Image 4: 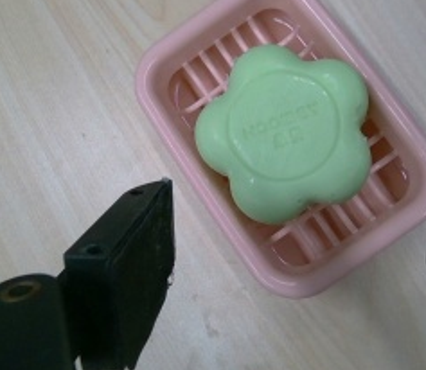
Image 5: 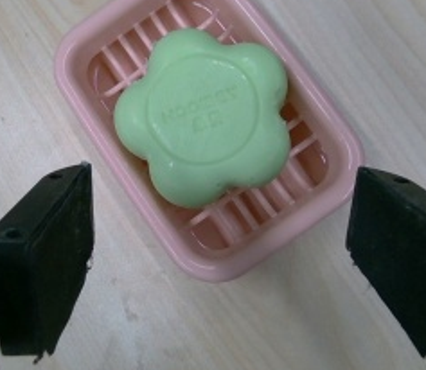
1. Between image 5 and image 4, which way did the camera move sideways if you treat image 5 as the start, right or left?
left
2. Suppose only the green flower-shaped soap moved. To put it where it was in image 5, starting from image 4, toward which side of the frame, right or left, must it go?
left
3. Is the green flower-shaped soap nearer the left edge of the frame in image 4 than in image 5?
no
